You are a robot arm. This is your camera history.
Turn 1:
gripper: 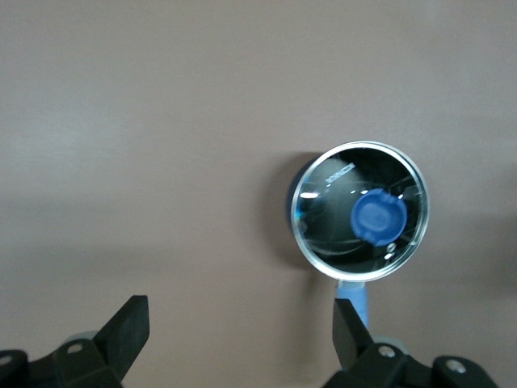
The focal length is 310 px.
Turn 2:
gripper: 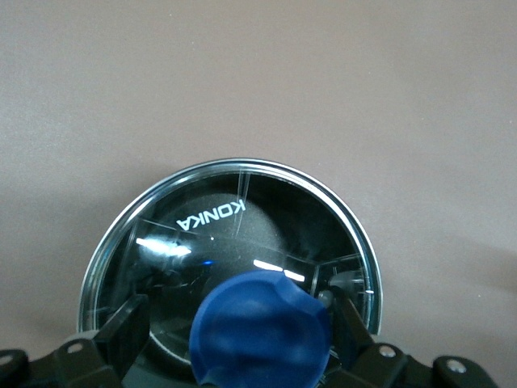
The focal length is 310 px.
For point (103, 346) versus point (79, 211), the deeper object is point (79, 211).
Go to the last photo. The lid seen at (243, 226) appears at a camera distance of 21.3 cm.
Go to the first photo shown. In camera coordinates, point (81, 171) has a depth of 42.9 cm.
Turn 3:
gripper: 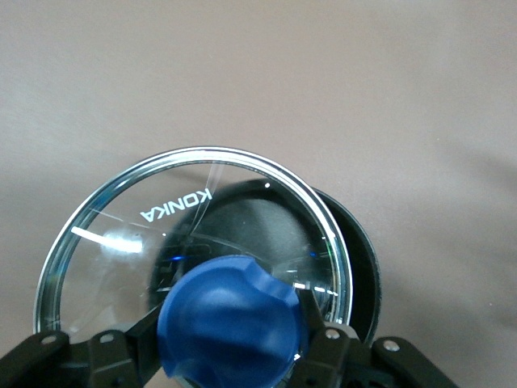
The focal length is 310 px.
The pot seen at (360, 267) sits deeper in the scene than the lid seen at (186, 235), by 5.8 cm.
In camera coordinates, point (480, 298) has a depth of 33.6 cm.
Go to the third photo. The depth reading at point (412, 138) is 33.1 cm.
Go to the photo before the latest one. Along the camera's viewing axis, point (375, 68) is 30.3 cm out.
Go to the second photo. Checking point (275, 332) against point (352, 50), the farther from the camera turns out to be point (352, 50).
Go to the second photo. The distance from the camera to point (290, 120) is 28.0 cm.
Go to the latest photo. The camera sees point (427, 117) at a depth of 33.4 cm.
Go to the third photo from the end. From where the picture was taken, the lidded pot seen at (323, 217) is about 42.9 cm away.
